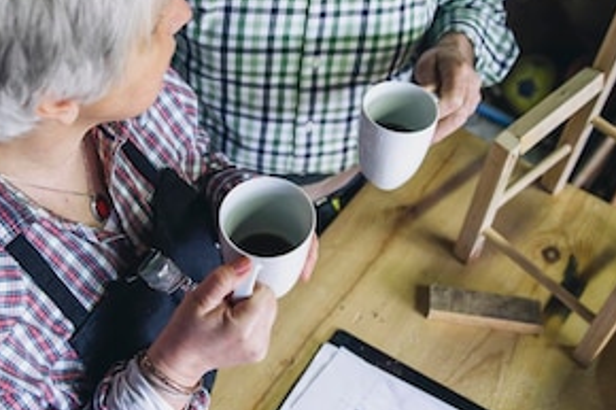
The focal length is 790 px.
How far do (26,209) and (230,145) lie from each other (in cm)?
77

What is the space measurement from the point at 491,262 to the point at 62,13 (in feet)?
3.22

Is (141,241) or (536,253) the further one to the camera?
(536,253)

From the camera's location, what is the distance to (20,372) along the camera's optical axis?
105 centimetres

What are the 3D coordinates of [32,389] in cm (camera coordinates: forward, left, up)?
(107, 38, -25)

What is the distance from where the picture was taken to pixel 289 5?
1533 mm

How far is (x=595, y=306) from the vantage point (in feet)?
4.86

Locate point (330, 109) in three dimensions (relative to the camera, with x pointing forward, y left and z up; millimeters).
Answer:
(1705, -47, 208)

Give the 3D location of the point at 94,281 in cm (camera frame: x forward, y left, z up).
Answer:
(114, 31, -11)

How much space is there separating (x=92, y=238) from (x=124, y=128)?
229 millimetres

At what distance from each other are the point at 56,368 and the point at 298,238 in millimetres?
392

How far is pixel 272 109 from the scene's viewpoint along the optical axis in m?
1.67

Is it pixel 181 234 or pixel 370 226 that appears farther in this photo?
pixel 370 226

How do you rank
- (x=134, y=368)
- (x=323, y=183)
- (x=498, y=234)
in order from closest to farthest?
1. (x=134, y=368)
2. (x=498, y=234)
3. (x=323, y=183)

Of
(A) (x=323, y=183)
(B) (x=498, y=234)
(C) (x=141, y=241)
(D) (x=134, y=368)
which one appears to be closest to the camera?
(D) (x=134, y=368)

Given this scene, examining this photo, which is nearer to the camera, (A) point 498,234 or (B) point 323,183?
(A) point 498,234

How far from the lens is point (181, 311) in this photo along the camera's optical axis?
3.34 feet

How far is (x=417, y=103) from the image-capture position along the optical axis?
1.33 metres

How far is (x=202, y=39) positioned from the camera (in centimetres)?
155

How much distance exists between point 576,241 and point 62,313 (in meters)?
1.02

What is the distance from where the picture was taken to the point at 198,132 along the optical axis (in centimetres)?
153

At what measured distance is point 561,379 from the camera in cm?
139

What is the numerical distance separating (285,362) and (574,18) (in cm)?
243
